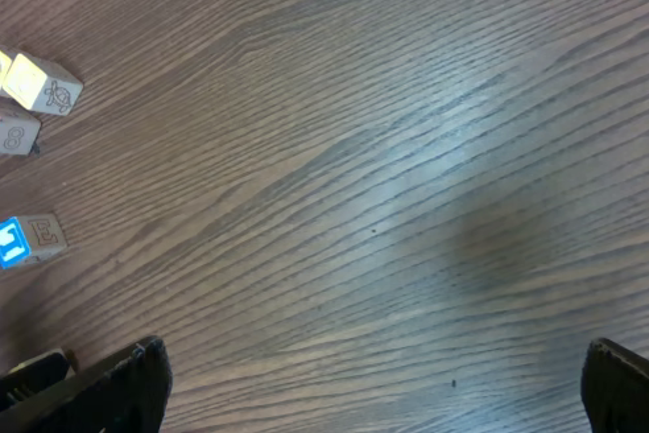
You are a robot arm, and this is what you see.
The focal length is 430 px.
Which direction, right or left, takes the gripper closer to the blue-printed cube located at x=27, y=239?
left

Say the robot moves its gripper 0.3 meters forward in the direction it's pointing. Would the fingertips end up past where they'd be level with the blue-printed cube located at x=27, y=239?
yes

